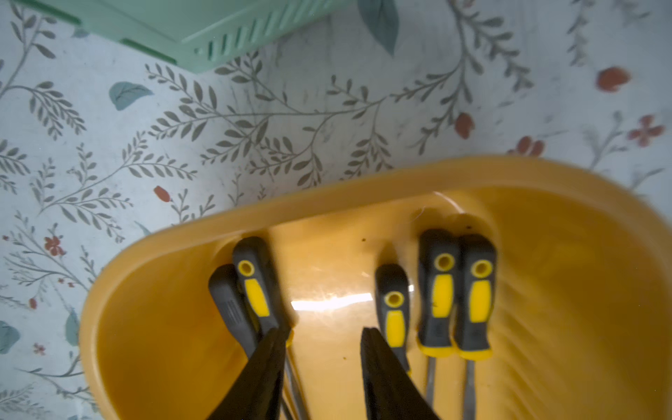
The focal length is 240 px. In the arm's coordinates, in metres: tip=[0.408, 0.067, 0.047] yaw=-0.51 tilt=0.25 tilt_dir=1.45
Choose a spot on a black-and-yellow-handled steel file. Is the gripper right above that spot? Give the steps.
Black-and-yellow-handled steel file: at (393, 302)
Going straight down, the gripper lands at: (333, 287)
Offset right in the image: about 0.030 m
Offset up in the image: about 0.004 m
Image right, in the arm's axes = (cos(yaw), sin(yaw)) = (cos(-0.51), sin(-0.51)) = (0.873, -0.488)
Image up, in the arm's axes = (-sin(yaw), cos(yaw)) = (0.488, 0.873)
Move = offset right * image right + offset up * image up = 0.030 * (0.873, -0.488) + 0.004 * (0.488, 0.873) = (0.028, -0.011) m
Goal = tip + move = (0.408, 0.067) + (0.028, -0.011) = (0.436, 0.056) m
Length of the move = sqrt(0.028^2 + (-0.011)^2) = 0.030 m
Lined up (within 0.02 m)? 0.030 >= 0.02, so no
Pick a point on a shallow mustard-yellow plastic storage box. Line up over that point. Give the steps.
Shallow mustard-yellow plastic storage box: at (579, 333)
Going straight down, the gripper lands at: (333, 287)
Offset right in the image: about 0.086 m
Offset up in the image: about 0.014 m (measured parallel to the ground, though from here the point appears below the landing spot)
Image right, in the arm's axes = (cos(yaw), sin(yaw)) = (cos(-0.51), sin(-0.51)) = (0.873, -0.488)
Image up, in the arm's axes = (-sin(yaw), cos(yaw)) = (0.488, 0.873)
Move = offset right * image right + offset up * image up = 0.086 * (0.873, -0.488) + 0.014 * (0.488, 0.873) = (0.082, -0.030) m
Goal = tip + move = (0.408, 0.067) + (0.082, -0.030) = (0.490, 0.037) m
Length of the move = sqrt(0.082^2 + (-0.030)^2) = 0.087 m
Lined up already (within 0.02 m)? 0.087 >= 0.02, so no
